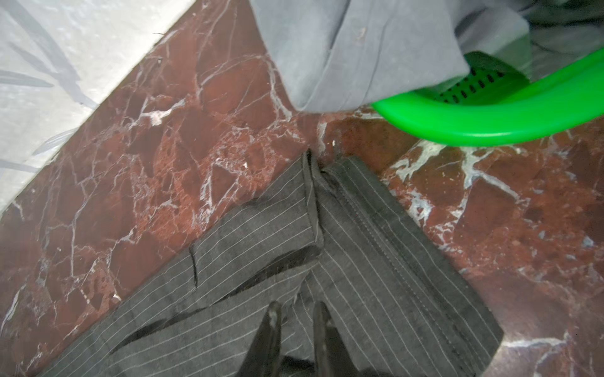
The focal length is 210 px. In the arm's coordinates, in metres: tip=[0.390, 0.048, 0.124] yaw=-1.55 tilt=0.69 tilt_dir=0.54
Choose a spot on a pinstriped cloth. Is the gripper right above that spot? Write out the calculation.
Pinstriped cloth: at (326, 240)
Spot straight below the gripper: (336, 262)
Offset right in the image ≈ -0.010 m
Offset up in the image ≈ 0.018 m
Image right, in the arm's axes = (cos(yaw), sin(yaw)) = (cos(-1.55), sin(-1.55)) = (0.021, -1.000)
Image up, in the arm's axes = (-sin(yaw), cos(yaw)) = (1.000, 0.021)
Move = offset right · image right + offset up · image up = -0.010 · (0.021, -1.000) + 0.018 · (1.000, 0.021) = (0.018, 0.010) m
Target = tip + move = (0.390, 0.048) + (0.018, 0.010) = (0.408, 0.058) m
Length of the move = √(0.018² + 0.010²) = 0.021 m
Lined up (within 0.02 m)? 0.021 ≥ 0.02, so no
